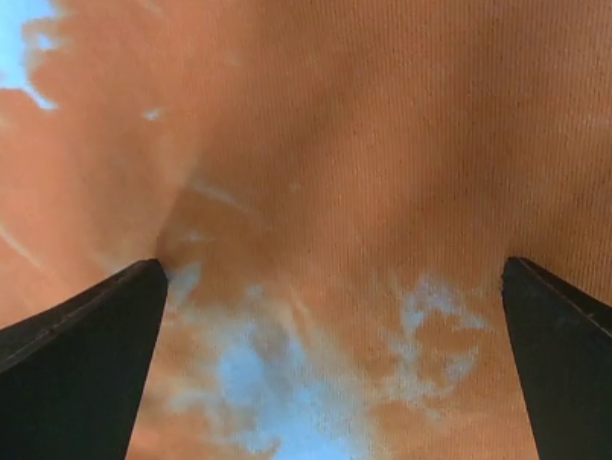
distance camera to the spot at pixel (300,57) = 14.0 centimetres
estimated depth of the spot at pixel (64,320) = 10.9 centimetres
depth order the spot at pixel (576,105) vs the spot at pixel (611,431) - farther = The spot at pixel (576,105)
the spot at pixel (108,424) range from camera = 12.2 centimetres
